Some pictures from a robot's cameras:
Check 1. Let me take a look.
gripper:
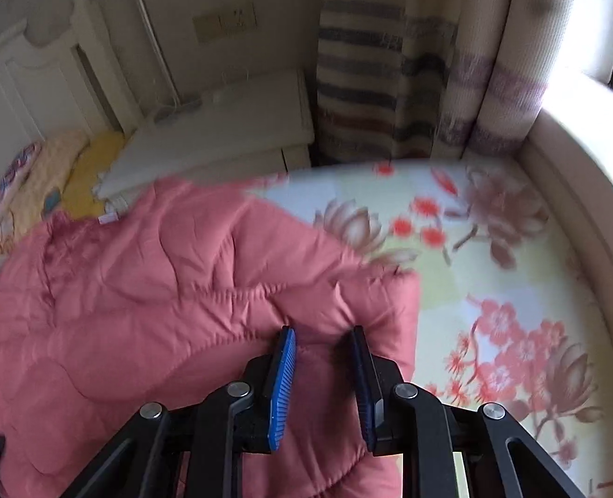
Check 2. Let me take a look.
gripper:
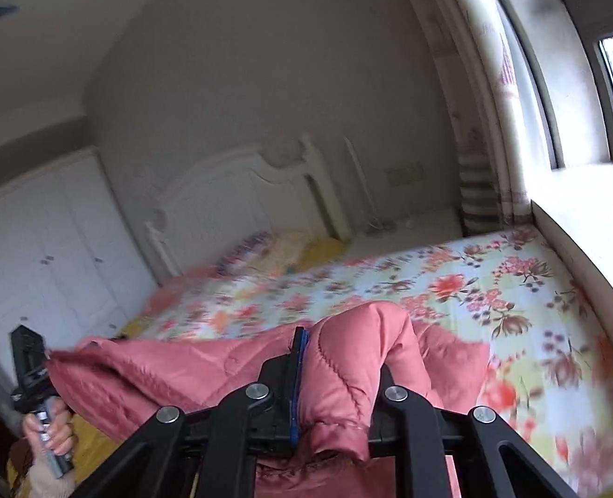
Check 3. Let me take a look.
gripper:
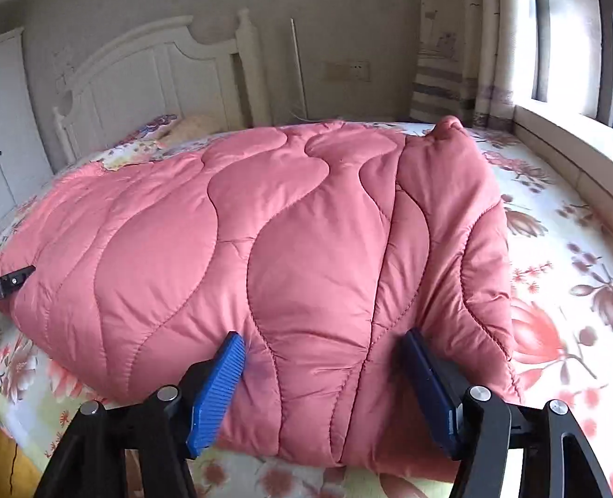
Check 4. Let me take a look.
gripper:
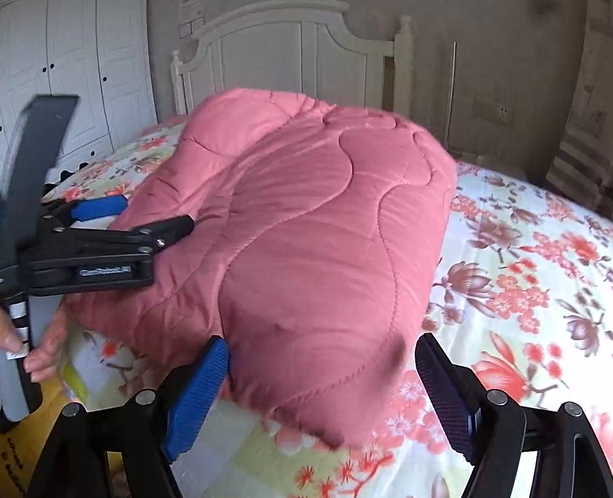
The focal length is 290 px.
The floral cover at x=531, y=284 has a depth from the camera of two hundred twenty-eight millimetres.
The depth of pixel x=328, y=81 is one thousand one hundred fifty-seven millimetres.
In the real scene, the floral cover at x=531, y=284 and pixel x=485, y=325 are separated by ninety-three millimetres, point to point.
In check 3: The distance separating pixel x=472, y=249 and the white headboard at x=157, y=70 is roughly one thousand five hundred three millimetres.
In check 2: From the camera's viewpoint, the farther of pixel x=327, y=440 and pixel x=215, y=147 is pixel x=215, y=147.
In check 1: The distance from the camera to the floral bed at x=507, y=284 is one hundred forty-eight millimetres.
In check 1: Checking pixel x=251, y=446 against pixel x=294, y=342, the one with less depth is pixel x=251, y=446.
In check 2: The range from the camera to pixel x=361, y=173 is one thousand three hundred thirty millimetres.
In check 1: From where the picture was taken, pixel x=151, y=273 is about one hundred fifty-six millimetres away.
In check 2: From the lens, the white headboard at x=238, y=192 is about one thousand six hundred thirteen millimetres away.
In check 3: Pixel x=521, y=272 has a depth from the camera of one hundred sixty-eight millimetres.
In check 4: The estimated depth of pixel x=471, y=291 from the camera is two hundred twenty-eight millimetres.
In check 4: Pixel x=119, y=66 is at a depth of one thousand five hundred thirty millimetres.
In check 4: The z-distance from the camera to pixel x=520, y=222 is three hundred nineteen millimetres.
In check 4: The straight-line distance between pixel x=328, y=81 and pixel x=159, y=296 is one thousand two hundred ninety-eight millimetres.
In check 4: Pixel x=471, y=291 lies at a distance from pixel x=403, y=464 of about one hundred sixty-three millimetres.
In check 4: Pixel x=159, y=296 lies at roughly one hundred forty-one millimetres from the camera.
